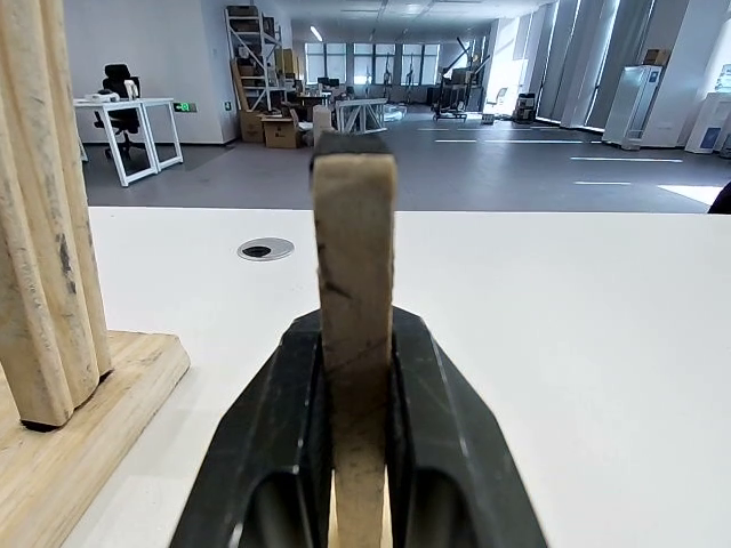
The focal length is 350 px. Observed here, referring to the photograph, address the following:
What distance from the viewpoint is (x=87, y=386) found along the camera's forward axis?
0.149m

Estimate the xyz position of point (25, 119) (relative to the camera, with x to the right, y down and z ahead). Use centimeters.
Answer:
(-10.0, -5.3, 10.2)

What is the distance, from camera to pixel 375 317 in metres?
0.062

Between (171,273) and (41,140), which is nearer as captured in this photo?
(41,140)

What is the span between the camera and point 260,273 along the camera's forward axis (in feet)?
0.980

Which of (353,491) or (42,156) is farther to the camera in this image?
(42,156)

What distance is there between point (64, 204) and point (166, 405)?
0.108 meters

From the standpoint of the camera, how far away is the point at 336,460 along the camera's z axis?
75mm

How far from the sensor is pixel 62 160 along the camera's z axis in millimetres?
118

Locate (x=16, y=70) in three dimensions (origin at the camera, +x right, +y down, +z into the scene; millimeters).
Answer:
(-98, -65, 96)

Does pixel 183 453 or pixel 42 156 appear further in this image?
pixel 183 453

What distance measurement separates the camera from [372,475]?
3.06 inches

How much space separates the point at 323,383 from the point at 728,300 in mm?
355

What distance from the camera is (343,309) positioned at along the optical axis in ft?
0.202

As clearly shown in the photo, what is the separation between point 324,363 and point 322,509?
0.025 metres

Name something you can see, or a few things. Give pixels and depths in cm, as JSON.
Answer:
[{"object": "short black-tipped crossbar", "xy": [355, 262], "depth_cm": 5.9}]

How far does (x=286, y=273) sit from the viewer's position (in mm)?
299
